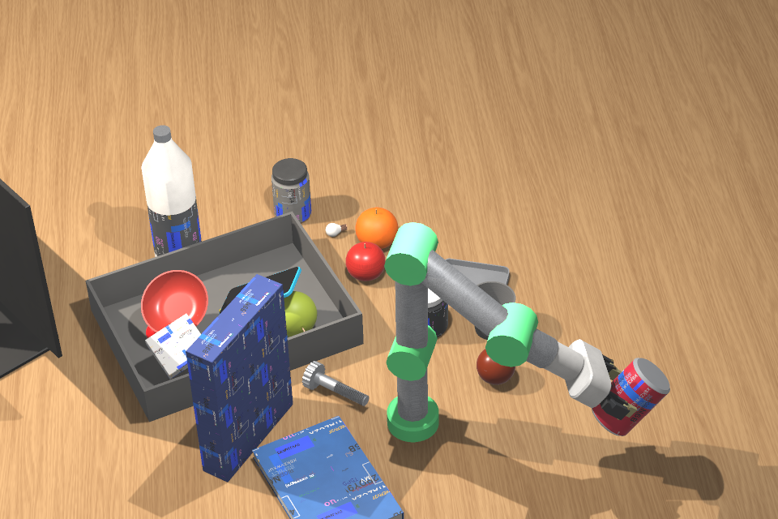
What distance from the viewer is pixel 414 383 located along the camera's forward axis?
2.788 metres

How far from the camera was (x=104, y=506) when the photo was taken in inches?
109.37

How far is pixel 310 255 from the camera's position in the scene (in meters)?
3.140

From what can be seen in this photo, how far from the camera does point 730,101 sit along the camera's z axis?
11.520 ft

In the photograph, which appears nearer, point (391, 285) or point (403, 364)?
point (403, 364)

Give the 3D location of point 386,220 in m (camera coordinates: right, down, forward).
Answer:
(-0.004, -0.072, 3.167)

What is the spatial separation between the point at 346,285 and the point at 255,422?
409mm

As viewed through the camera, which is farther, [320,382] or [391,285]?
[391,285]

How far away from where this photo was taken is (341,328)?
9.780 ft

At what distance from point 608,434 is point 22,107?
143.8 cm

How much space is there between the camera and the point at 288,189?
10.493 ft

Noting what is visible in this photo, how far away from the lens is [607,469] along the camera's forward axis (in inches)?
110.72

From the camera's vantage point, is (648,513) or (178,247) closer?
(648,513)

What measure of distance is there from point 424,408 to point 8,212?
0.740 m

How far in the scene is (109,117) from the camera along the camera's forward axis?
351.3 cm

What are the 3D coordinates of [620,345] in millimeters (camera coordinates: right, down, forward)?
(404, 151, 3016)

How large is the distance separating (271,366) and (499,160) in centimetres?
80.3
